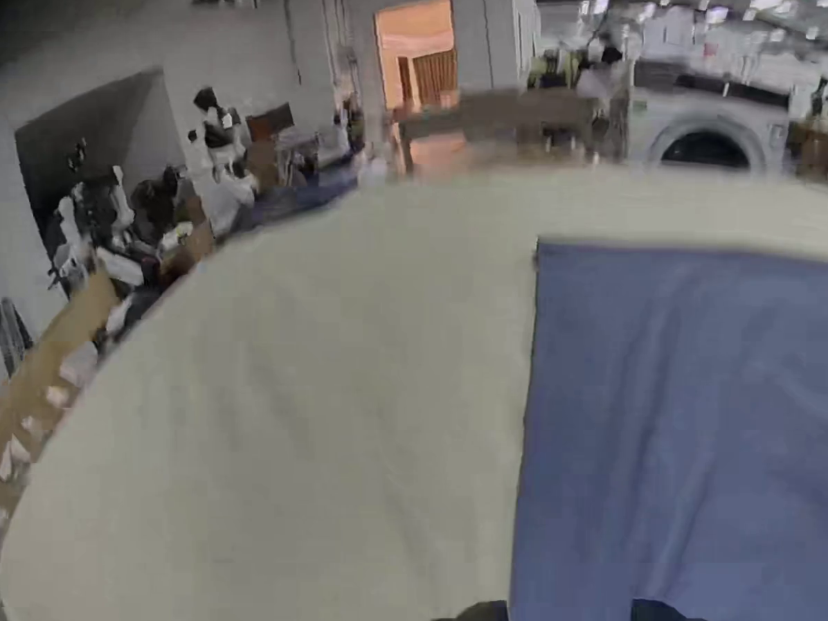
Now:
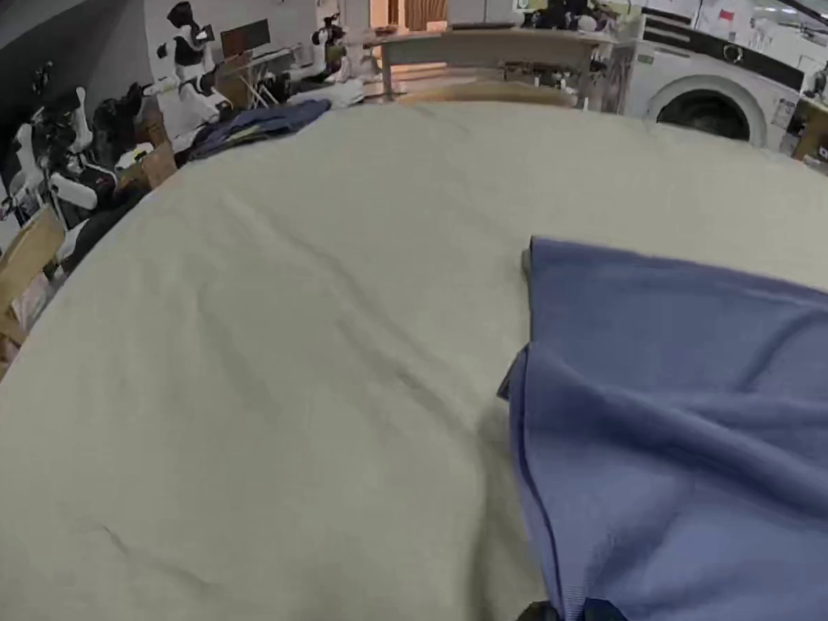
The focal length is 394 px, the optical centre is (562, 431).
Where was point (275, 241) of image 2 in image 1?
[313, 296]
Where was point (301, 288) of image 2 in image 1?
[335, 329]
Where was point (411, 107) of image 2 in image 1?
[433, 181]
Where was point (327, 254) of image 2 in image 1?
[356, 303]
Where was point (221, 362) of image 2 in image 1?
[269, 385]
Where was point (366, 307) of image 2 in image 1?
[386, 339]
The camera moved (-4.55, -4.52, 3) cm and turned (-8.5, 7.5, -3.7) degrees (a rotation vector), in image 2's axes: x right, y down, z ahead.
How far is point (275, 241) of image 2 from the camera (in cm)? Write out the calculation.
Same point in image 1: (313, 296)
Lens distortion: too large to triangulate
Depth ≈ 26.8 cm
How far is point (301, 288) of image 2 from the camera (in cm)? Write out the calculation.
Same point in image 1: (335, 329)
Lens distortion: too large to triangulate
Depth ≈ 23.8 cm
